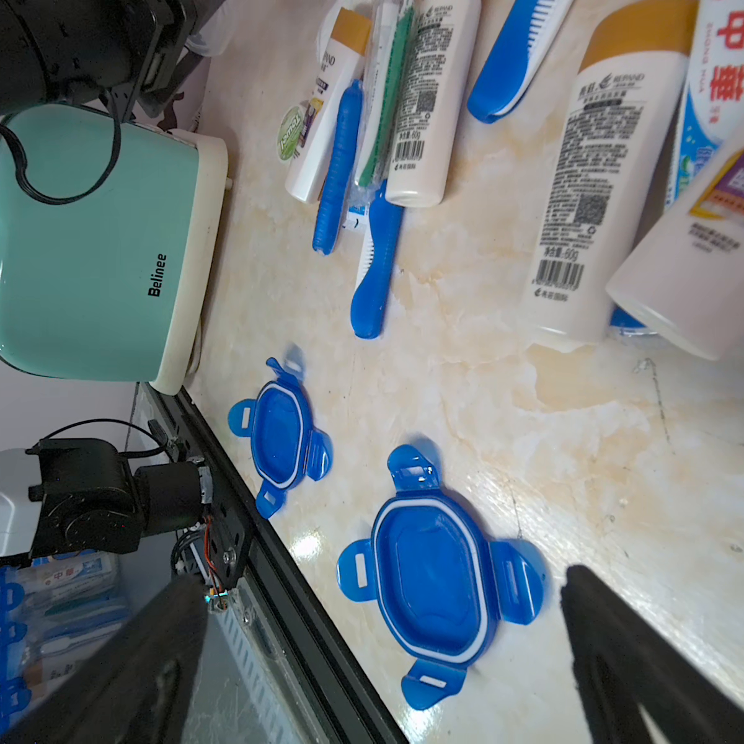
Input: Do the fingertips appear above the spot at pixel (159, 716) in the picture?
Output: Yes.
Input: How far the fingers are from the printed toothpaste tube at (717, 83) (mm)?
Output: It's 182 mm.
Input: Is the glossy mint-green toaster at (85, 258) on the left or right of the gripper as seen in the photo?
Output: For the glossy mint-green toaster at (85, 258), it's left.
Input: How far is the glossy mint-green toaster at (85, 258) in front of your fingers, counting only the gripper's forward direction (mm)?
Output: Something like 328 mm.
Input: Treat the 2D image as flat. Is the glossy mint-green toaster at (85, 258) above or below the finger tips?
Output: The glossy mint-green toaster at (85, 258) appears above the finger tips in the 2D image.
